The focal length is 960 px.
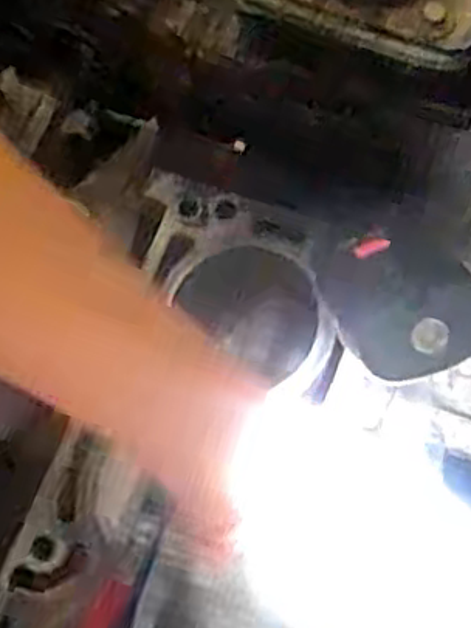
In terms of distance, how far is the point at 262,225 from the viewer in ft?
1.777

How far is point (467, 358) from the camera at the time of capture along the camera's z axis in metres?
0.566

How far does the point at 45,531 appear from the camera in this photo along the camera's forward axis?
1.677 feet

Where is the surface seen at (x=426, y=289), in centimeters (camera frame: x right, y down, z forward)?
(11.7, -1.5, 57.6)

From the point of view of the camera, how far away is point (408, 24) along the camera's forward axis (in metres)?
0.547

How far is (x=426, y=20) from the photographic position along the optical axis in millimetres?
542

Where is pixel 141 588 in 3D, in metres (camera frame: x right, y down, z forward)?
(-0.043, 0.132, 0.502)

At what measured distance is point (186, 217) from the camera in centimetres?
54.5

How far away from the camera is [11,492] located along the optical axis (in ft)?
2.957

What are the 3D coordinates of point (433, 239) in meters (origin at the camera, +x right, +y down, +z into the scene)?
(0.121, -0.045, 0.575)

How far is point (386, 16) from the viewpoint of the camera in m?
0.550

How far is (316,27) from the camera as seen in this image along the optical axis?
0.571m
